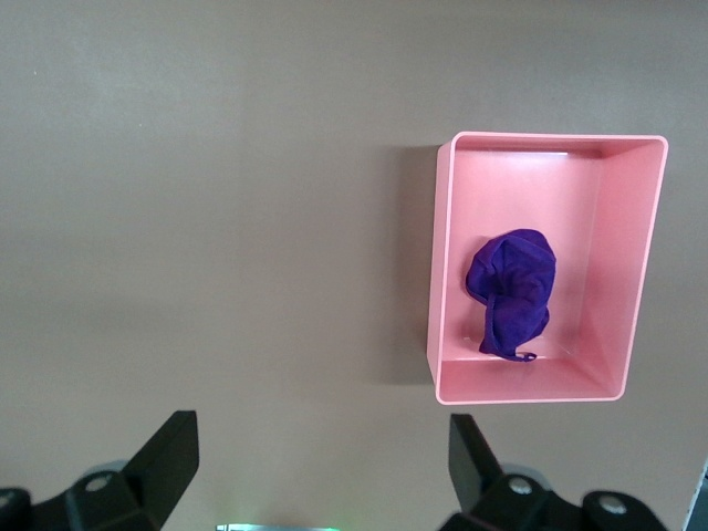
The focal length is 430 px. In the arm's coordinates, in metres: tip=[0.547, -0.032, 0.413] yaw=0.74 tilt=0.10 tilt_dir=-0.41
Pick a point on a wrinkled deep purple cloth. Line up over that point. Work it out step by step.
Wrinkled deep purple cloth: at (512, 270)
Spot straight below the gripper: (332, 246)
Offset right in the picture ≈ 0.230 m
Offset up in the picture ≈ -0.027 m
Picture right, in the arm's axes = (cos(yaw), sin(yaw)) = (cos(0.74), sin(0.74)) = (0.738, 0.674)
Picture up, in the arm's axes = (-sin(yaw), cos(yaw)) = (-0.674, 0.738)
Move = offset right · picture right + offset up · picture up = 0.230 · (0.738, 0.674) + (-0.027) · (-0.674, 0.738) = (0.188, 0.135) m
New position = tip + move = (0.547, -0.032) + (0.188, 0.135) = (0.735, 0.103) m
Length of the move = √(0.188² + 0.135²) = 0.231 m
Lined up before the move (within 0.02 m)? 0.231 ≥ 0.02, so no
